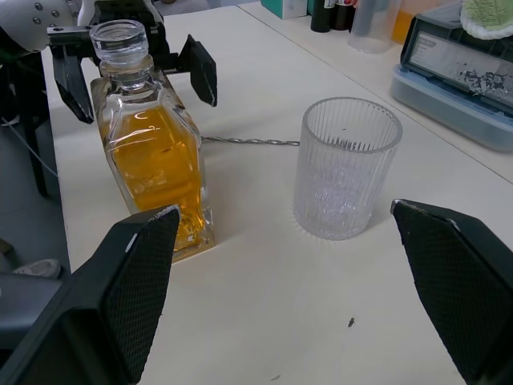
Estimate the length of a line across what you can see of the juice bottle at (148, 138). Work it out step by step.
Real span ≈ 16.3 cm
Opposite edges: (98, 26), (200, 251)
Apparent span = √((200 - 98)² + (251 - 26)²) = 247 px
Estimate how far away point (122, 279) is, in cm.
6.2
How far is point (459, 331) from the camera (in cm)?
7.1
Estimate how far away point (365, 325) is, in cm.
21.2
